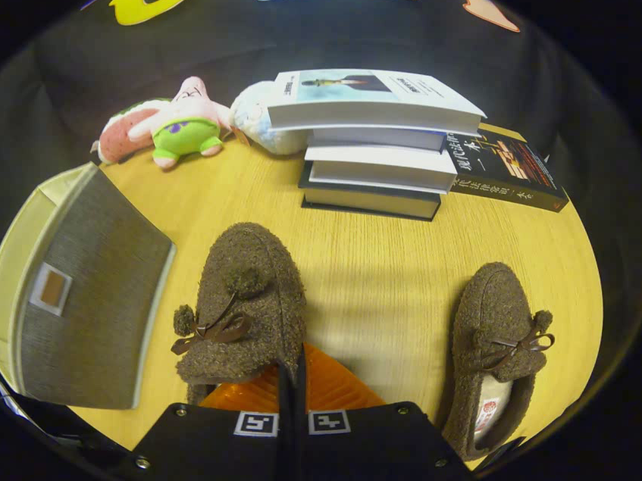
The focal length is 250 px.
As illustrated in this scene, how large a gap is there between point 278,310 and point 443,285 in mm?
200

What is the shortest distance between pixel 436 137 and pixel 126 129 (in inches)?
24.21

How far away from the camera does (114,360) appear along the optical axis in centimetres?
15.6

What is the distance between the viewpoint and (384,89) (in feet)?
0.76

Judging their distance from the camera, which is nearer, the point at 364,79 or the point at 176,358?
the point at 176,358

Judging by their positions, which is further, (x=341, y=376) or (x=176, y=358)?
(x=176, y=358)

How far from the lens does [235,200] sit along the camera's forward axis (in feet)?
1.10

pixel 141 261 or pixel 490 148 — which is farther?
pixel 490 148

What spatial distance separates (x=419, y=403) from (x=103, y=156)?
32.75 inches

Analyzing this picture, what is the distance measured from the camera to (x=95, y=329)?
142 mm

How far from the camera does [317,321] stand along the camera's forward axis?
0.23 metres

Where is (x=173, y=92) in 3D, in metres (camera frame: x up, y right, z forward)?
(0.468, -0.378, 0.462)

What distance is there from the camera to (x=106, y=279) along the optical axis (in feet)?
0.55

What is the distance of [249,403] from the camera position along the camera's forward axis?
0.07 m

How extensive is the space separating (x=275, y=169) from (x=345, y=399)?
35.8 cm

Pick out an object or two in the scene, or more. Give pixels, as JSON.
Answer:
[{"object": "dark book", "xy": [505, 167]}]

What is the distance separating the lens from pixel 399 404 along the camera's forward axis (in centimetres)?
6.6

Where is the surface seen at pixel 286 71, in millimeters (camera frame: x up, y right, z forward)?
(455, -65, 448)
